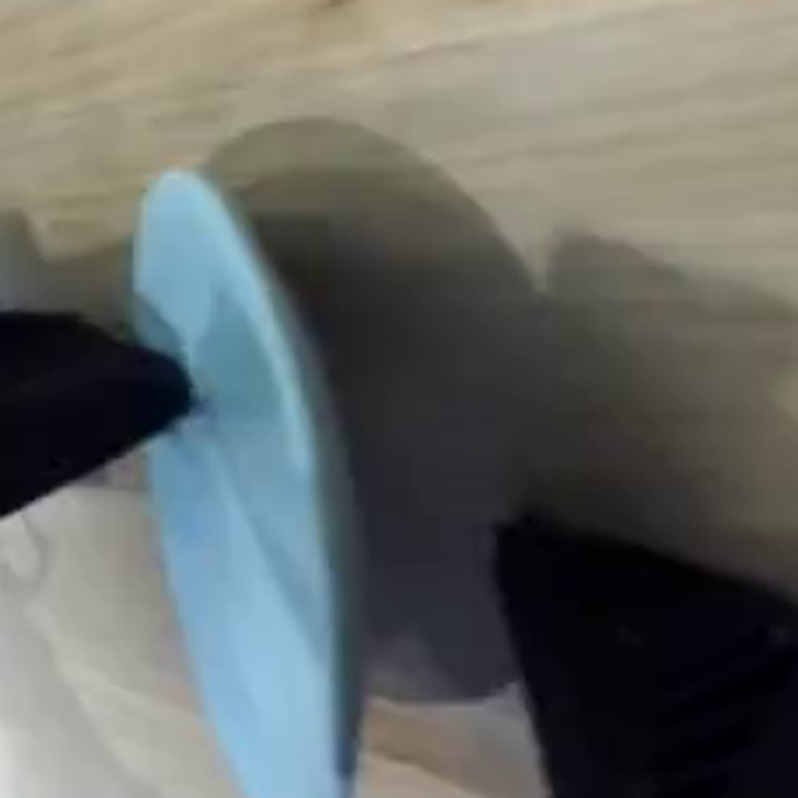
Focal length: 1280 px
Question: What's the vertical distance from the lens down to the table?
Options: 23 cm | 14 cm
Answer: 14 cm

